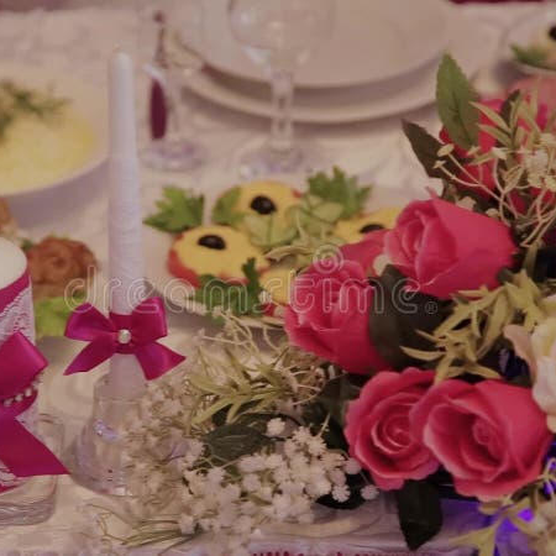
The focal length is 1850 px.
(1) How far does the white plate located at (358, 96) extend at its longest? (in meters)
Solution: around 0.26 m
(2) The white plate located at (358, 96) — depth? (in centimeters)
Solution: around 160 cm
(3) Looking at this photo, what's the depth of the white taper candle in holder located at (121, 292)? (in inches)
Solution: around 45 in
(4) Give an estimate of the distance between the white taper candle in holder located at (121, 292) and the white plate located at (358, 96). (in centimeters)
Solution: around 51 cm
